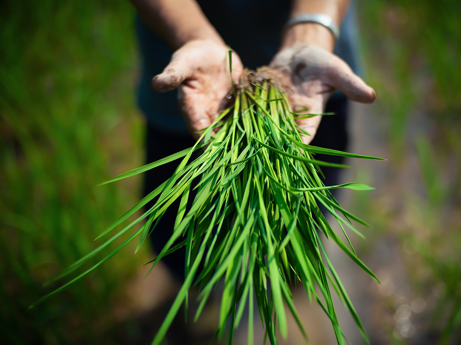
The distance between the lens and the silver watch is 17.3 inches.
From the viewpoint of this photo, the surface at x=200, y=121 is 14.8 inches away.
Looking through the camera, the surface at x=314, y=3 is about 17.6 inches away.
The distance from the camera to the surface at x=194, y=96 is 15.3 inches.
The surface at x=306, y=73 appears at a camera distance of 16.2 inches.
